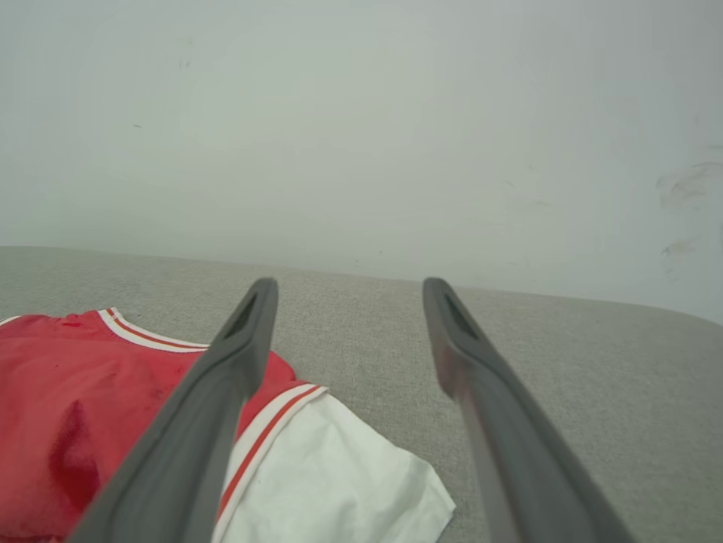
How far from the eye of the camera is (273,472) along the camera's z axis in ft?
0.626

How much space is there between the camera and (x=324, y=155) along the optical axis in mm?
559

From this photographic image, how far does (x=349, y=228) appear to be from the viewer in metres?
0.601

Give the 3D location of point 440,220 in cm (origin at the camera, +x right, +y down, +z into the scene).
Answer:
(12.2, -7.9, 57.5)

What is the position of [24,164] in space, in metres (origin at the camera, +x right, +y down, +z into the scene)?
(-0.637, -0.202, 0.644)

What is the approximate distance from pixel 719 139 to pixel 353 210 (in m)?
0.505

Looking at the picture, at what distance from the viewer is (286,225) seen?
0.614 m

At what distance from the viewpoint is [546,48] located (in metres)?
0.465

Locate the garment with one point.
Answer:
(56, 422)

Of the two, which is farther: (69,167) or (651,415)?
(69,167)

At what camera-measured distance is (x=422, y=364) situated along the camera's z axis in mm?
303

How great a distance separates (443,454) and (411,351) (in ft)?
0.324

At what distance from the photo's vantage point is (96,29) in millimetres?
530

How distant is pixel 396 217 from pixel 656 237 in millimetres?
381

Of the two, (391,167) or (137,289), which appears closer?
(137,289)

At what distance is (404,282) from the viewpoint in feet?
1.499

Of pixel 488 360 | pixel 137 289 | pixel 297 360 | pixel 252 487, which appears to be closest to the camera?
pixel 488 360

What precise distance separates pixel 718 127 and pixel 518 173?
25.4 centimetres
